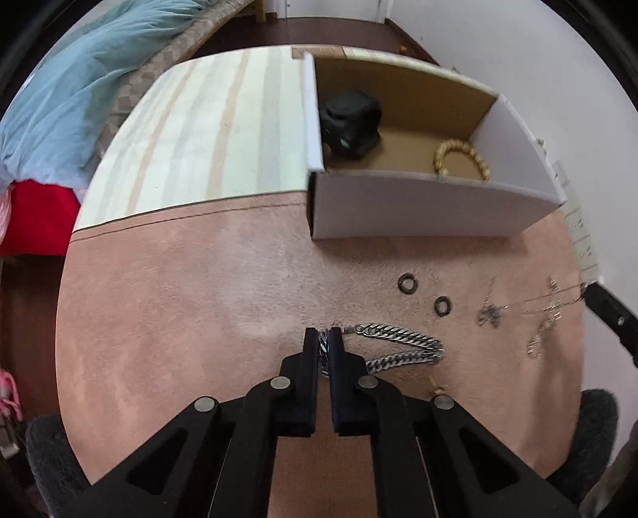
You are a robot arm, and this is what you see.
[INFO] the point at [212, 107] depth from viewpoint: 19.5 centimeters.
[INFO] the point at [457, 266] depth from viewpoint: 15.9 centimeters.
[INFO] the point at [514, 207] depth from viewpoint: 11.4 centimeters.
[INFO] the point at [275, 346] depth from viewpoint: 13.8 centimeters.
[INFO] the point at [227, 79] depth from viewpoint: 21.2 centimeters.
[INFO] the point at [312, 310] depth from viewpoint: 14.5 centimeters.
